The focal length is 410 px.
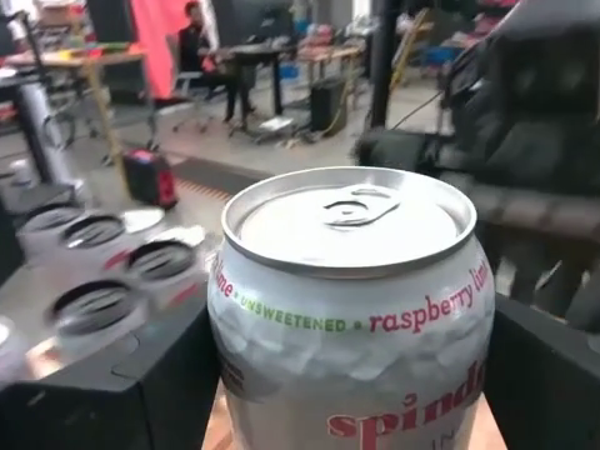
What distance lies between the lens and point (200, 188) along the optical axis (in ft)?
11.039

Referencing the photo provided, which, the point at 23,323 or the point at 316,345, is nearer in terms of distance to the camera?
the point at 316,345

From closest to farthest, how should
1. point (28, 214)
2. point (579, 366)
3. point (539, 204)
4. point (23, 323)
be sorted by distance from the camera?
point (579, 366), point (539, 204), point (23, 323), point (28, 214)

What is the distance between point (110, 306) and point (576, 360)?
0.844 ft

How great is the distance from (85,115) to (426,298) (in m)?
4.619

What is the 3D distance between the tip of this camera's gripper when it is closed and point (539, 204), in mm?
113

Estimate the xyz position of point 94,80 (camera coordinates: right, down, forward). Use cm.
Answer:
(-175.9, -123.6, 349.2)

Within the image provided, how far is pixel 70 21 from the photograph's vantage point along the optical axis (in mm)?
4876

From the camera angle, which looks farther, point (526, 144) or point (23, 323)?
point (23, 323)

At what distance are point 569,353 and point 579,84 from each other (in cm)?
14.0

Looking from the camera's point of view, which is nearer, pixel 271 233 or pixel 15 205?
pixel 271 233

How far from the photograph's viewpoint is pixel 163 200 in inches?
116.42

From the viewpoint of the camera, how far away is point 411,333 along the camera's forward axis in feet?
0.230

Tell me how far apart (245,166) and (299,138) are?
0.978 m

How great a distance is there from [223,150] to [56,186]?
1581mm

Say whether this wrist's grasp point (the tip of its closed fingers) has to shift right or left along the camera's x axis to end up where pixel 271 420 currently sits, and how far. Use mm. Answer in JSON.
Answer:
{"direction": "left", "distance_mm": 18}

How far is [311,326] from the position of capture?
71 millimetres

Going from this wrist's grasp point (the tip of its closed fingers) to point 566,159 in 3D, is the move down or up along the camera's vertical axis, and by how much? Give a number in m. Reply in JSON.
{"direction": "up", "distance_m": 0.048}

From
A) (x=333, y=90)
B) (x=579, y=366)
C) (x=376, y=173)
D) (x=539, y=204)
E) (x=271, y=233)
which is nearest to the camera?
(x=579, y=366)

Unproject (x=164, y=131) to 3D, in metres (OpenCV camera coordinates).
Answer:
(-1.609, -1.107, 4.851)

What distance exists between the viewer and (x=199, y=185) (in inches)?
134.56

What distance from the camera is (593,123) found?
0.535ft

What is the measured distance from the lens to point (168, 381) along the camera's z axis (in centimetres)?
6.7

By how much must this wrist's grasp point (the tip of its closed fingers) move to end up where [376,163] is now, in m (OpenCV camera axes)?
(0.028, -0.053, 0.104)

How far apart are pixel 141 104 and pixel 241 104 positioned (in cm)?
103.9

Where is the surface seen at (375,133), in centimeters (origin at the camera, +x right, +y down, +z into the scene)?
(4.3, -5.1, 22.7)

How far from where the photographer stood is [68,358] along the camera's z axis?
244 mm
